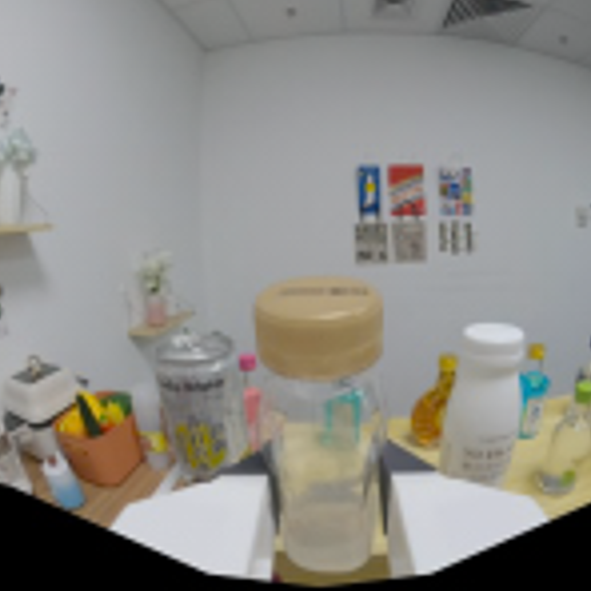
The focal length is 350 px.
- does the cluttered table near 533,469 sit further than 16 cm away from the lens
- Yes
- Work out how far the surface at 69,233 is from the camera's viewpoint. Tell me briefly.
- The camera is separated from the surface at 69,233 by 100 cm.
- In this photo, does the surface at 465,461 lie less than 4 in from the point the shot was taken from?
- No
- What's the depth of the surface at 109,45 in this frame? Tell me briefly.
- The surface at 109,45 has a depth from the camera of 99 cm.
